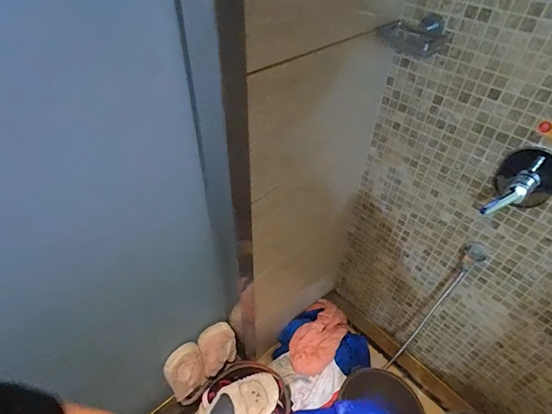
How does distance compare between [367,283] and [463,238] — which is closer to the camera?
[463,238]

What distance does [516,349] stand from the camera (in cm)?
100.2

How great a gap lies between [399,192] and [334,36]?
526 mm

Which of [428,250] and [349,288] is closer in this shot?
[428,250]

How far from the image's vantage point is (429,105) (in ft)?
2.860

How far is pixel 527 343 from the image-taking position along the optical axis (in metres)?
0.966

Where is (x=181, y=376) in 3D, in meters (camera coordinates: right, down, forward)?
(-0.272, 0.491, 1.002)

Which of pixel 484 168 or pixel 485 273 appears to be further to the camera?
pixel 485 273

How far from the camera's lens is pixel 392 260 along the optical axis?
1209 millimetres

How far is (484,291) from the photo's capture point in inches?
39.06

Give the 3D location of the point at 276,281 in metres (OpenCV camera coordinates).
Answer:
(0.001, 0.252, 1.176)

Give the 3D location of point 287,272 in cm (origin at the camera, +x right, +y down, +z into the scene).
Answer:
(3.8, 22.5, 118.1)

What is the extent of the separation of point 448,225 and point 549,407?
61.0cm

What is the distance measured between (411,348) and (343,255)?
0.432 meters

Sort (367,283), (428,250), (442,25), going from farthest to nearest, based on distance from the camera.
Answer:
(367,283) → (428,250) → (442,25)

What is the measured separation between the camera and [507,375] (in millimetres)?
1066

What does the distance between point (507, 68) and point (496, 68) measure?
0.022m

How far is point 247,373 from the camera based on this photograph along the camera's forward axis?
1071 mm

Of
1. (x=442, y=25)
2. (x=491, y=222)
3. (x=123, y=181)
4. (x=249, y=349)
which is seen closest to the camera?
(x=123, y=181)

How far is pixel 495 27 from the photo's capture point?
27.87 inches

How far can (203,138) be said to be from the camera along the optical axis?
0.624m

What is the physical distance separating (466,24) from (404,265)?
72.8 centimetres

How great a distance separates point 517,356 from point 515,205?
20.09 inches
